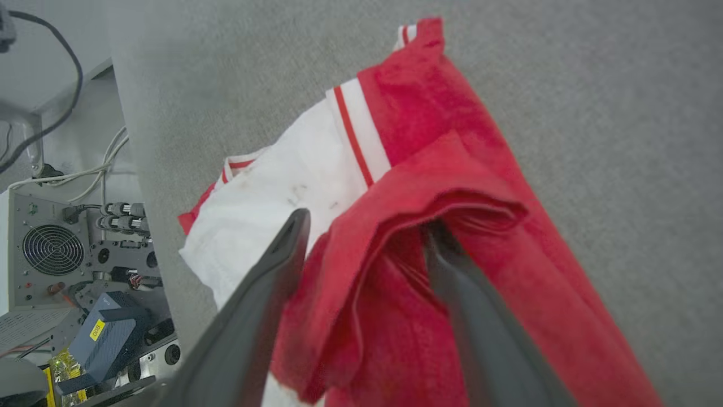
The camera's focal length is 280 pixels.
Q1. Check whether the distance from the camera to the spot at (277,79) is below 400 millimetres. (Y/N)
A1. Y

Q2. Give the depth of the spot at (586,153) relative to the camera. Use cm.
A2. 13.1 centimetres

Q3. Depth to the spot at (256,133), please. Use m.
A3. 0.176 metres

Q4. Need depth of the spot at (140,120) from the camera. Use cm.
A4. 21.5 centimetres

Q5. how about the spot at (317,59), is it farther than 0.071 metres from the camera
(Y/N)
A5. Y

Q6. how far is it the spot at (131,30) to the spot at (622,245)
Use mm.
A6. 388 millimetres

